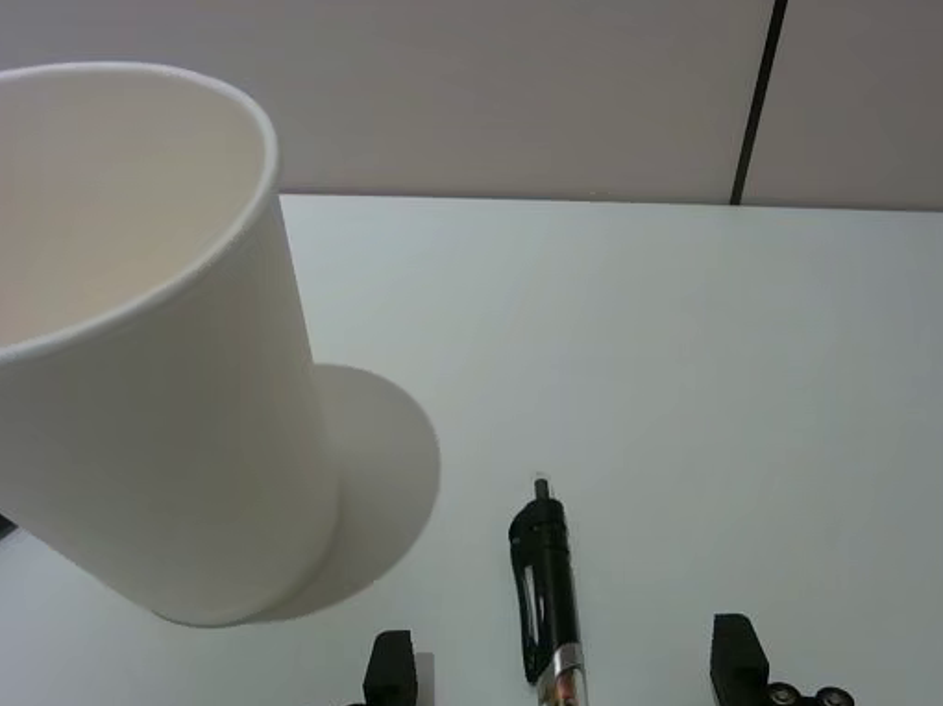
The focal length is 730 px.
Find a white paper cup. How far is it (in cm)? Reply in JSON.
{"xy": [137, 342], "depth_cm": 10.7}
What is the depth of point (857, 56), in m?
0.25
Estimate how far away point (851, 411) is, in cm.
24.1
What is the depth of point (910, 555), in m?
0.21
